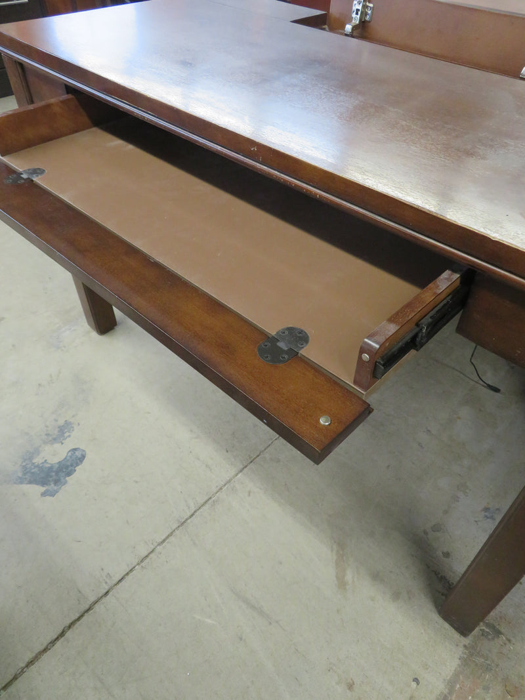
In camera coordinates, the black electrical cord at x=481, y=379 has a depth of 161.7 cm.
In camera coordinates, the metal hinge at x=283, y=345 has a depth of 103.5 cm.
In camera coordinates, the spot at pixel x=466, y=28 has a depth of 141.8 cm.
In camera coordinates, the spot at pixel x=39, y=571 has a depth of 128.7 cm.
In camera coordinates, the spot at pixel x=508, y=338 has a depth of 100.1 cm.
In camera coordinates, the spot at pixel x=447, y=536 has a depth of 133.7 cm.
